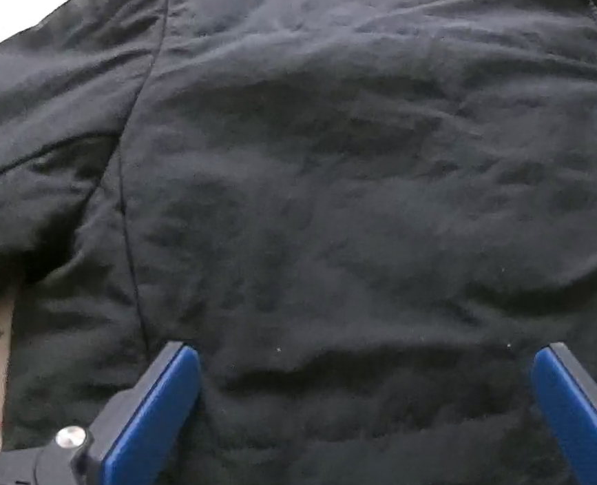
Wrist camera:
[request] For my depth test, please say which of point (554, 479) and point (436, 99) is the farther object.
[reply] That would be point (436, 99).
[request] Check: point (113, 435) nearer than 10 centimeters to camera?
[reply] yes
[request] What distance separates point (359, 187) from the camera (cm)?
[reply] It's 14.5 centimeters away.
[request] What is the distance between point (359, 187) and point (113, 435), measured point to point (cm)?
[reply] roughly 10.9 centimeters
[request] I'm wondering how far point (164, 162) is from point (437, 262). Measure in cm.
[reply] Roughly 10.2 centimeters in a straight line.
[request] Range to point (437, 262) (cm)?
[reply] 13.7 centimeters, roughly.
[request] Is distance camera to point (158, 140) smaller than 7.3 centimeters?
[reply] no
